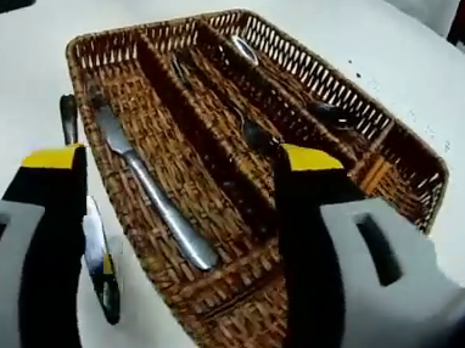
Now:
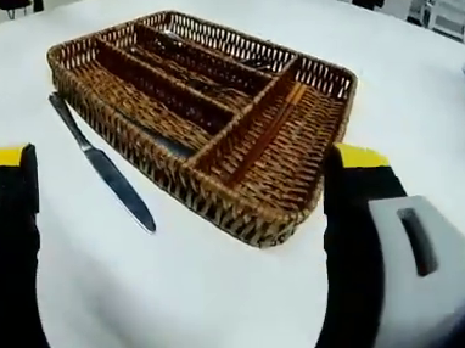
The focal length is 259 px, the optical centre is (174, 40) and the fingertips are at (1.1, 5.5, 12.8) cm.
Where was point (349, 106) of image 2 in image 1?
[434, 216]
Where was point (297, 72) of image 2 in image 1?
[385, 143]
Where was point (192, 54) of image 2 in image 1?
[260, 85]
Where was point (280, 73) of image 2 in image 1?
[369, 149]
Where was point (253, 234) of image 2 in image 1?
out of view
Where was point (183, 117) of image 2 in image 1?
[217, 184]
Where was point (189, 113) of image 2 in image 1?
[226, 184]
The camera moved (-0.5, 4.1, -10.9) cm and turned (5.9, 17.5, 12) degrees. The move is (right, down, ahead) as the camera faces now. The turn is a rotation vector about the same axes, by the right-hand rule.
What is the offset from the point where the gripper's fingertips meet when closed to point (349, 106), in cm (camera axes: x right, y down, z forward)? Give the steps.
Same point in image 1: (434, 216)
Lens distortion: too large to triangulate
Depth by eye ≈ 22.1 cm
Right of the camera ≈ 18.5 cm
Down from the camera ≈ 7.0 cm
From the fingertips = (right, down, depth) - fingertips = (18.5, 7.0, 22.1) - (1.1, 5.5, 12.8) = (17.4, 1.5, 9.3) cm
Would the fingertips close on that exact spot? no
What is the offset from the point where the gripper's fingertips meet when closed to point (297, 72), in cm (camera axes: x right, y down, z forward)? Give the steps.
Same point in image 1: (385, 143)
Lens distortion: too large to triangulate
Depth by eye ≈ 34.0 cm
Right of the camera ≈ 17.6 cm
Down from the camera ≈ 4.5 cm
From the fingertips = (right, down, depth) - fingertips = (17.6, 4.5, 34.0) - (1.1, 5.5, 12.8) = (16.5, -1.0, 21.2) cm
Would the fingertips close on that exact spot? no
